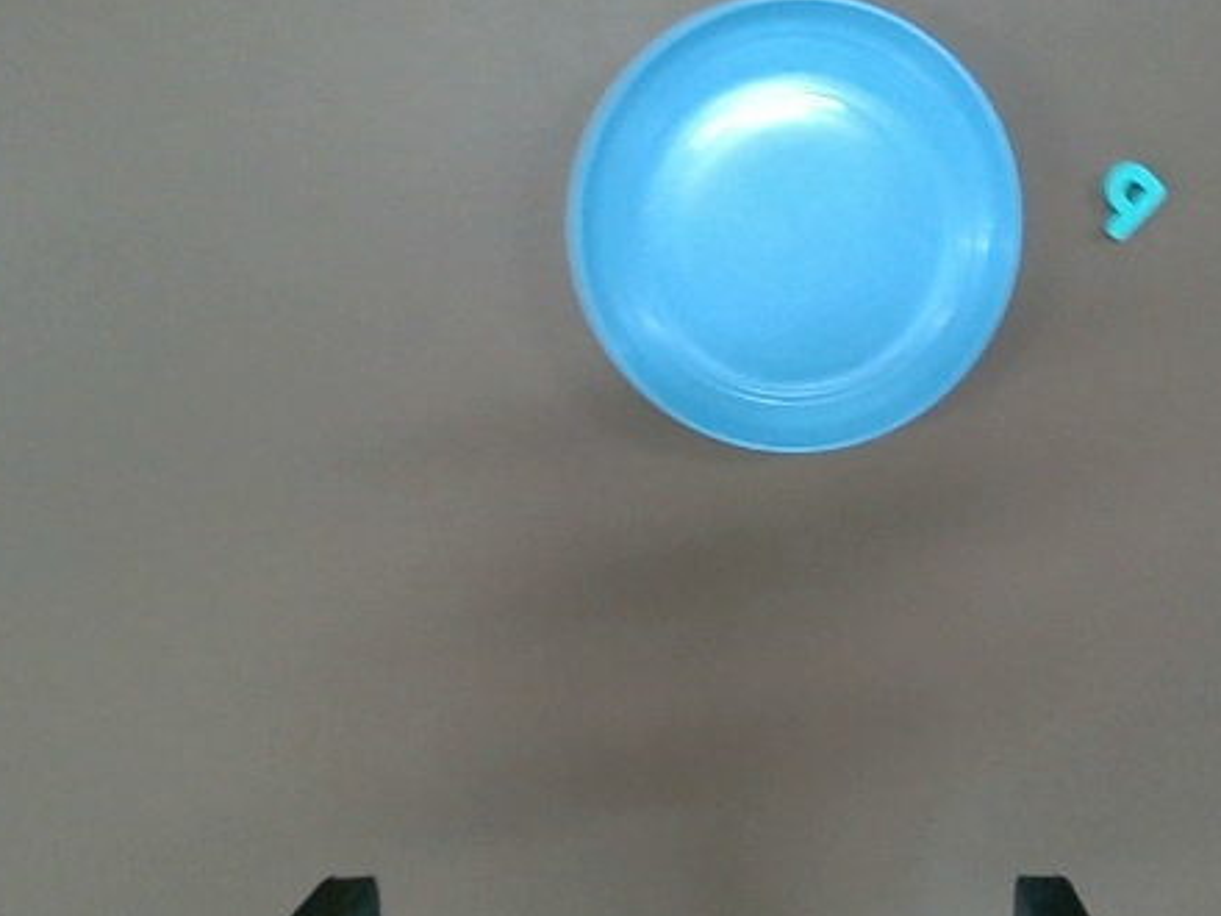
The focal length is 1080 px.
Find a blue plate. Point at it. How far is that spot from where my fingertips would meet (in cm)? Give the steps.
Where the fingertips would meet: pixel (701, 902), depth: about 16.4 cm
Blue plate: pixel (797, 223), depth: about 48.5 cm
Ahead = object depth - fingertip depth = 48.5 - 16.4 = 32.1 cm
Right of the fingertips: about 2.3 cm
Down from the fingertips: about -18.5 cm
Straight-line distance = sqrt(ahead^2 + right^2 + down^2) = sqrt(32.1^2 + 2.3^2 + (-18.5)^2) = 37.1 cm
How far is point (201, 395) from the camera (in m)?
0.503
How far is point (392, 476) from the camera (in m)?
0.519
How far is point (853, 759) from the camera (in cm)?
57.8
